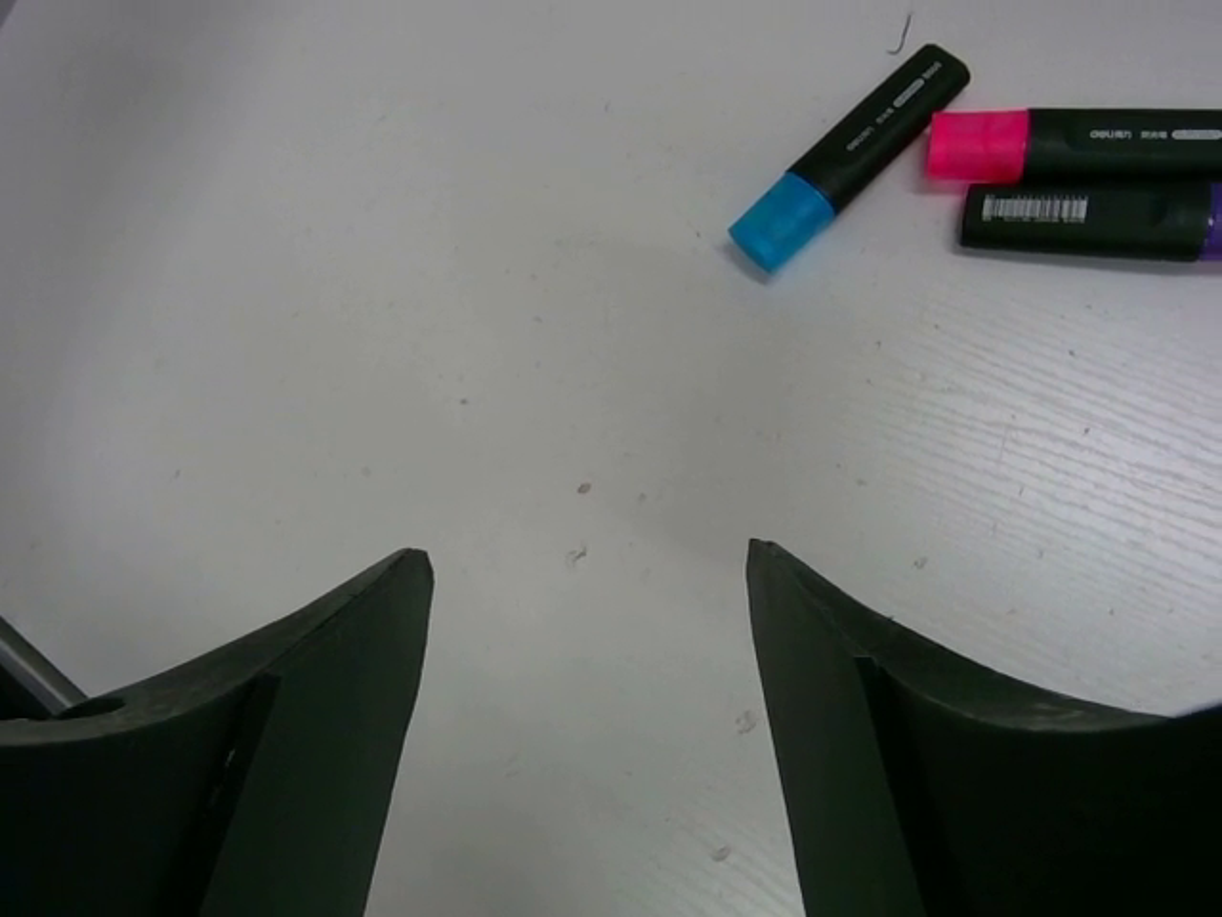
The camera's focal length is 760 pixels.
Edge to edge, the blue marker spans 1 inch.
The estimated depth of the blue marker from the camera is 11 inches.
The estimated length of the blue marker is 4 inches.
